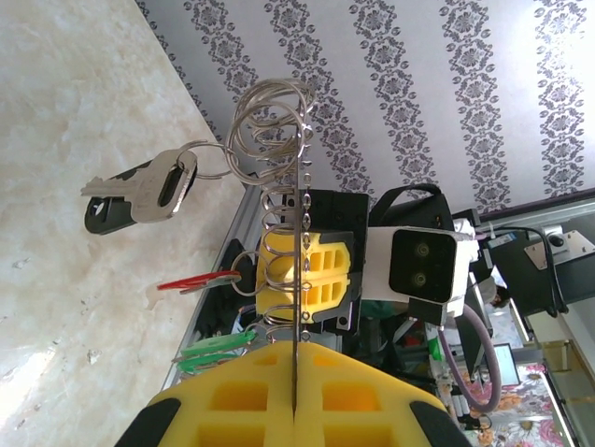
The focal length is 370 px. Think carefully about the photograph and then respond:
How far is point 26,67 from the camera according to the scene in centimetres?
37.8

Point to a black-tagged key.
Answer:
(139,191)

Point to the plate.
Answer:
(298, 233)

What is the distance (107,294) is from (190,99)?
400 millimetres

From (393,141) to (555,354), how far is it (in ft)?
14.98

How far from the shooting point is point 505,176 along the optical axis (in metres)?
0.77

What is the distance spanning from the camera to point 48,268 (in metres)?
0.35

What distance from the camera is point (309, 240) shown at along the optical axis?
0.20m

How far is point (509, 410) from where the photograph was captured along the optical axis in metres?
3.22

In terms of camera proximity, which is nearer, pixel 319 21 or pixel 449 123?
pixel 319 21

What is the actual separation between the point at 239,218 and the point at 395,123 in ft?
1.18

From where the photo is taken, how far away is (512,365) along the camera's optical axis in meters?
3.19

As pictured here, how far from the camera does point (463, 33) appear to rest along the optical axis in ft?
2.03

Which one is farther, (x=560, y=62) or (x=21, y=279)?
(x=560, y=62)

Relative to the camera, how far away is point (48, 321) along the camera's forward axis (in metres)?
0.33

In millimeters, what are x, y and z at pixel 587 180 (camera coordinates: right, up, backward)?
(593, 89, -752)

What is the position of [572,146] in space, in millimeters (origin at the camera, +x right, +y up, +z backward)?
(532, 149, -714)

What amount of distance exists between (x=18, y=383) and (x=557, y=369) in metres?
5.03

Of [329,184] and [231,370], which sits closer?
[231,370]
